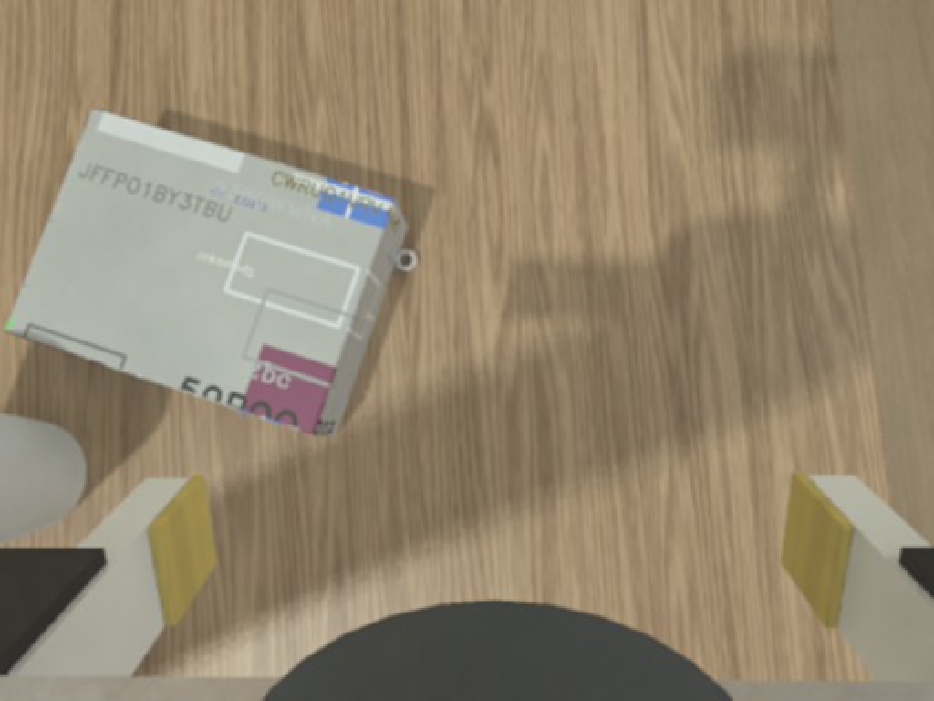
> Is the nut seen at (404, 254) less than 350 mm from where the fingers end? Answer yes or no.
Yes.
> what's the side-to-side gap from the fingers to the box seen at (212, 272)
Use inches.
left by 4.8
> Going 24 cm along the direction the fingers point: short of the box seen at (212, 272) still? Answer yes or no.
No.
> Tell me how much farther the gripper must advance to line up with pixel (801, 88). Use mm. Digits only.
253
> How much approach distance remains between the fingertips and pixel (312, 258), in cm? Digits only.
17.9
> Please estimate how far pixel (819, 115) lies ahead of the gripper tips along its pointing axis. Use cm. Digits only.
24.7
